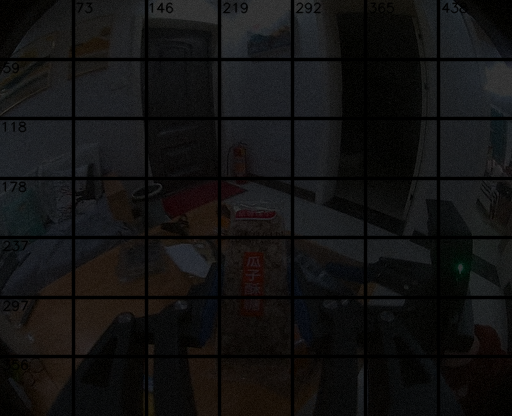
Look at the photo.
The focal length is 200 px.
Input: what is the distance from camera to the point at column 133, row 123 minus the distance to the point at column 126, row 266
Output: 0.90 metres
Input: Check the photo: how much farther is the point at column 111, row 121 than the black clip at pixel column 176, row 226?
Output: 0.56 metres
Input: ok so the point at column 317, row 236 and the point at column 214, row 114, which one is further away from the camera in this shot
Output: the point at column 214, row 114
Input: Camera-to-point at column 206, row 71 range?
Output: 1.80 metres
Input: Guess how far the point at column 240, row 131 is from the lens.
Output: 2.14 metres
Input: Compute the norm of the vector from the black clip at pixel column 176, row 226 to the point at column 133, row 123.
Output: 1.38 metres
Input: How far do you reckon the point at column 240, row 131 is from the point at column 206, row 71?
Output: 0.88 metres
